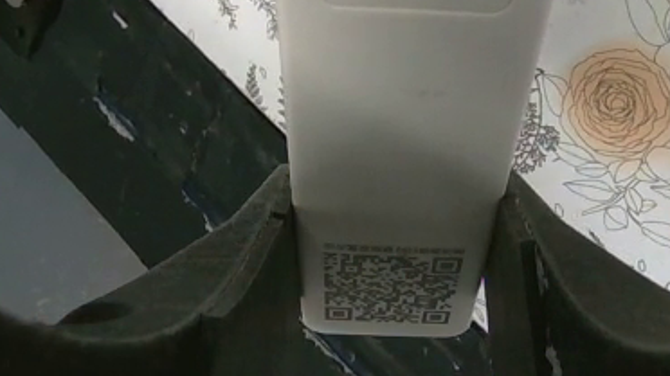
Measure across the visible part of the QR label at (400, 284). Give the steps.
Actual size: about 2.5 cm
Edge pixels: (325, 282), (456, 287)
Size in the image = sqrt((456 - 325)^2 + (287 - 282)^2) = 131 px
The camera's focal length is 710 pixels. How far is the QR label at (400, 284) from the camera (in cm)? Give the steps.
Distance from the camera = focal length * actual size / size in the image = 710 * 2.5 / 131 = 13.5 cm
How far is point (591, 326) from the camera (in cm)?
6.7
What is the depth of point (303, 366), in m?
0.332
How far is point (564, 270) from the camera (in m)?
0.089
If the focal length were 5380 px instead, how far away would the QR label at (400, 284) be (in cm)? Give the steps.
Distance from the camera = focal length * actual size / size in the image = 5380 * 2.5 / 131 = 102.7 cm
